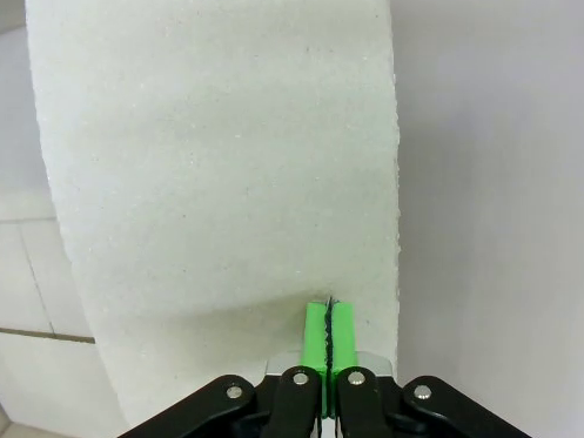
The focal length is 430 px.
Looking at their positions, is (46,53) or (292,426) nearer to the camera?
(292,426)

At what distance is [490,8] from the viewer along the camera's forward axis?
0.593 ft

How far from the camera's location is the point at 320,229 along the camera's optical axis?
0.132 metres

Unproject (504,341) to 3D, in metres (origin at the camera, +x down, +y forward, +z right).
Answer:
(0.080, 0.245, 0.137)

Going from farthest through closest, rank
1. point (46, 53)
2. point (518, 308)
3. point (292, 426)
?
point (518, 308) > point (46, 53) > point (292, 426)

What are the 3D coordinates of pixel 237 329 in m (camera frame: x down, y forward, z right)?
(0.039, 0.145, -0.019)

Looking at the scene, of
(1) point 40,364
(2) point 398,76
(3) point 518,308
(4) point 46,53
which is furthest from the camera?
(1) point 40,364

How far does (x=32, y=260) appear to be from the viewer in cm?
25.9

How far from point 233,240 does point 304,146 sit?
37mm

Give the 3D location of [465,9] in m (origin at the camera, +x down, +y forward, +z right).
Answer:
(-0.105, 0.183, 0.086)

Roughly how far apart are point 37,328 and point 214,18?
28.3cm

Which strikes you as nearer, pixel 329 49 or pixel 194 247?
pixel 329 49

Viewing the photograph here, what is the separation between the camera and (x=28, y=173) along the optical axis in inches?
9.30

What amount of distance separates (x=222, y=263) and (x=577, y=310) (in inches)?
9.34

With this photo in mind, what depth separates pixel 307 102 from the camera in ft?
0.390

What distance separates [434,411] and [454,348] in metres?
0.179

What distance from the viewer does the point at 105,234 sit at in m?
0.131

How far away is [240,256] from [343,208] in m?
0.036

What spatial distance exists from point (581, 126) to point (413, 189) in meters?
0.106

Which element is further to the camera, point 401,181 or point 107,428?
point 107,428

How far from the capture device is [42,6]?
10.4 cm

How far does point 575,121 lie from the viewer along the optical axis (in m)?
0.195

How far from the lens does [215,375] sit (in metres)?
0.153
